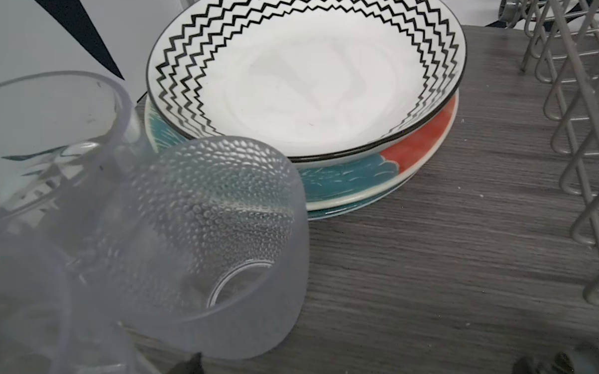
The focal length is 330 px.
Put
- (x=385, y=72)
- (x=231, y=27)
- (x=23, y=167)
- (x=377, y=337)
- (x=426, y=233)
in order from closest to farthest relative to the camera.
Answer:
(x=377, y=337) < (x=426, y=233) < (x=385, y=72) < (x=231, y=27) < (x=23, y=167)

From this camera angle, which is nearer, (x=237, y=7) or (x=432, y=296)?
(x=432, y=296)

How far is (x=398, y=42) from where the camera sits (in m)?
0.255

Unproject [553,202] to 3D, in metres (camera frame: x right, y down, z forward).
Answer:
(0.163, 0.009, 0.191)

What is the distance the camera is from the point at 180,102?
21.9cm

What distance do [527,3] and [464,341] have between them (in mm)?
341

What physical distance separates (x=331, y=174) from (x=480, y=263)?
9.7cm

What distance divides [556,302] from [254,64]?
0.250 m

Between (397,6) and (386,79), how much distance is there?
64 mm

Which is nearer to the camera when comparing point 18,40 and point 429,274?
point 429,274

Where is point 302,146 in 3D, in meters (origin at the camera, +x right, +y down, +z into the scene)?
(0.004, -0.024, 0.216)

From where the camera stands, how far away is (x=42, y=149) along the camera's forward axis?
0.317 metres

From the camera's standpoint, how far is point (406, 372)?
0.148 meters

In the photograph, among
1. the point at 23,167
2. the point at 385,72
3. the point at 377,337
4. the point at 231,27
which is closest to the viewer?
the point at 377,337

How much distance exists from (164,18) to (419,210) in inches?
14.32

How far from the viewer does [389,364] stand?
0.151m

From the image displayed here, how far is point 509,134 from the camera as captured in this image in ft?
0.768

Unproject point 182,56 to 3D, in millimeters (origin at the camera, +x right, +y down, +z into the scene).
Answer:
(-77, -83, 245)

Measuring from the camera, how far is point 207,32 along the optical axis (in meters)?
0.266

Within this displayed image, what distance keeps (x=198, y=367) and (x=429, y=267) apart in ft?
0.419

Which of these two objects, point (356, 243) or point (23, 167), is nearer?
point (356, 243)

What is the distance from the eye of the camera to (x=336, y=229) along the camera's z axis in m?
0.201

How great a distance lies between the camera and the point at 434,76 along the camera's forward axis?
21.9cm
